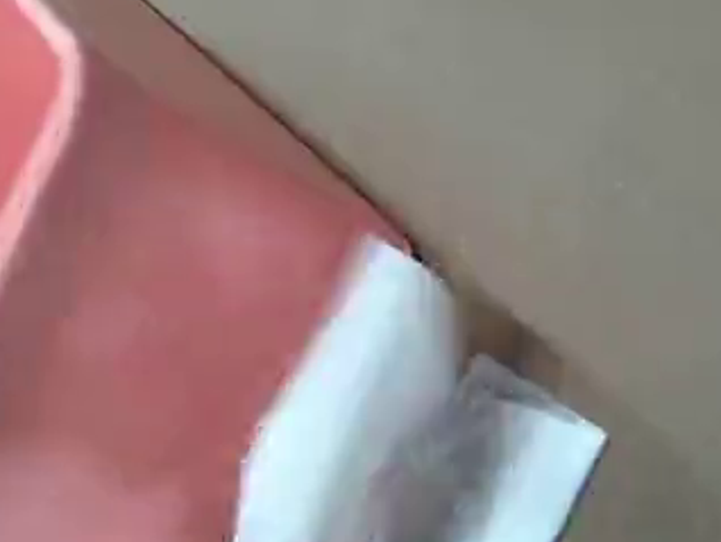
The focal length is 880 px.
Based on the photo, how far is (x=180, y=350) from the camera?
0.176 metres

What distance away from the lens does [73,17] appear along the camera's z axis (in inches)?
6.33

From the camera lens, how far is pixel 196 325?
0.175m

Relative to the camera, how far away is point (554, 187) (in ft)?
0.649

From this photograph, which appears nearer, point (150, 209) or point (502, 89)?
point (150, 209)

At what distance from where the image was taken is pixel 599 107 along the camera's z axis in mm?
196

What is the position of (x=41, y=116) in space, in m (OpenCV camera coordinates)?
(-0.136, -0.065, 0.373)

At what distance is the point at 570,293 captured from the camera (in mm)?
188

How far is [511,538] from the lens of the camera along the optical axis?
17.8cm

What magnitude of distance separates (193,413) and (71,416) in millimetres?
30

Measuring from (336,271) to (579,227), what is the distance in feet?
0.171

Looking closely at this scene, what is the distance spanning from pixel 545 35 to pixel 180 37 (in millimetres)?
134

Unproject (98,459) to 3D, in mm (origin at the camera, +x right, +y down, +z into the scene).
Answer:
(-55, 40, 178)

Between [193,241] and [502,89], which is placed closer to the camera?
[193,241]

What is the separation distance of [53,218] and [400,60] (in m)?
0.126

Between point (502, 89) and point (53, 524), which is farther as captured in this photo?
point (502, 89)

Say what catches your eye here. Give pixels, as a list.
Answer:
- tissue (402, 477)

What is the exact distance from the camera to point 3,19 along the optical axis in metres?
0.345
